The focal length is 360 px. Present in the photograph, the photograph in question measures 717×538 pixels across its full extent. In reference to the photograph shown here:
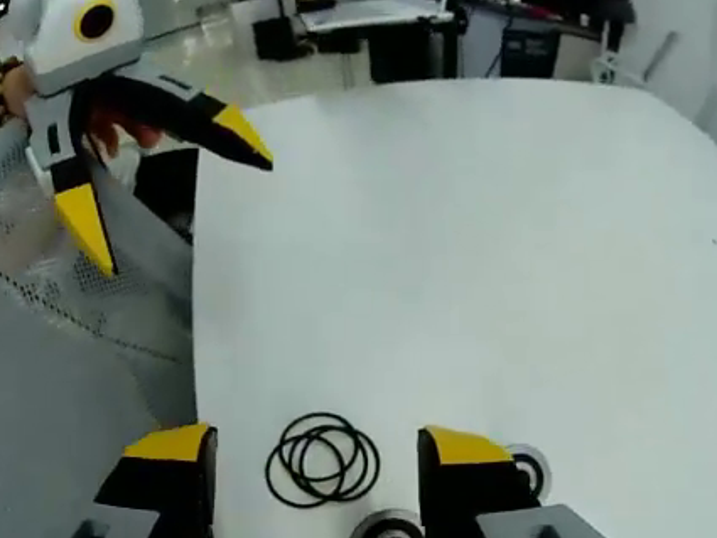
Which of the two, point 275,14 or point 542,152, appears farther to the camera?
point 275,14

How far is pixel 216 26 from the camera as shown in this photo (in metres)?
3.626

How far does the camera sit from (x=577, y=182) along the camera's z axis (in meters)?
0.351

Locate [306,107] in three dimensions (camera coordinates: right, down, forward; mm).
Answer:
(-74, -240, 485)

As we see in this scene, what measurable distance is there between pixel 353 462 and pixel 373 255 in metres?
0.159

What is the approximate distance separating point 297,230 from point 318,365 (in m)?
0.129

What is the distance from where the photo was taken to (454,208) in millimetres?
319

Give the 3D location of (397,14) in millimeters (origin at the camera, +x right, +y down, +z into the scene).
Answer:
(83, -450, 515)

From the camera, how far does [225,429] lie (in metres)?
0.189

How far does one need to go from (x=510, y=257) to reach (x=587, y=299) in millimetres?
77

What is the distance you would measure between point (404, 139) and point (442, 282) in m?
0.220

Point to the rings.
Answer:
(323, 459)

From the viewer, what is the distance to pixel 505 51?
1.585 meters

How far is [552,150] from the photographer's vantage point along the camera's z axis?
39.6 centimetres

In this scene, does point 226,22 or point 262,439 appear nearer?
point 262,439

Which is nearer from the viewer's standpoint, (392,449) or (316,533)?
(316,533)

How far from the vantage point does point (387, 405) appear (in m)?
0.201

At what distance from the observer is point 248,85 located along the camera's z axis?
2502 mm
